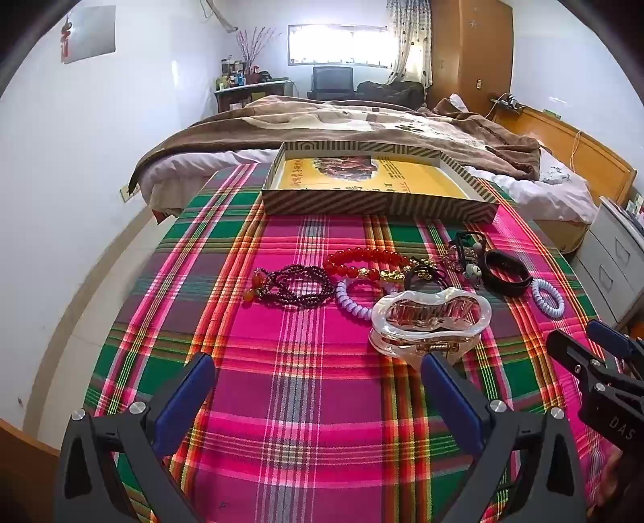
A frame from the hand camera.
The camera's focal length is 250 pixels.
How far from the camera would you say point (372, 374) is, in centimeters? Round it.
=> 16cm.
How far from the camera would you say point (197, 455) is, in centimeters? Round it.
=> 11cm.
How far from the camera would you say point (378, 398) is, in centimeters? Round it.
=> 15cm.
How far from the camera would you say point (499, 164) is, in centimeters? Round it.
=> 71cm.
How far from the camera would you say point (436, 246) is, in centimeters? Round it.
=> 25cm.
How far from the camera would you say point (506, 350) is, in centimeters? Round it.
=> 16cm.
